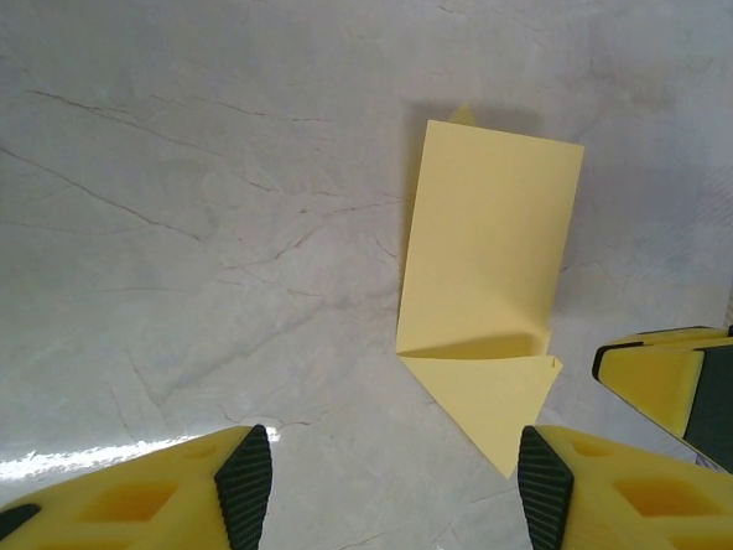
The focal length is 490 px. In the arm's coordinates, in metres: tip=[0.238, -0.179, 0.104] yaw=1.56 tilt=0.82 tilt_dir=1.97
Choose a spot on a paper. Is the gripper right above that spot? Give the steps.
Paper: at (497, 191)
Spot straight below the gripper: (199, 347)
Gap right in the image ≈ 0.136 m
Gap up in the image ≈ 0.047 m
Image right, in the arm's axes = (cos(yaw), sin(yaw)) = (cos(1.56), sin(1.56)) = (0.011, 1.000)
Image up, in the arm's axes = (-sin(yaw), cos(yaw)) = (-1.000, 0.011)
Move = gap right × image right + gap up × image up = 0.136 × (0.011, 1.000) + 0.047 × (-1.000, 0.011) = (-0.046, 0.137) m
Goal = tip + move = (0.238, -0.179) + (-0.046, 0.137) = (0.192, -0.042) m
Length of the move = √((-0.046)² + 0.137²) = 0.145 m
Lined up (within 0.02 m)? 0.145 ≥ 0.02, so no
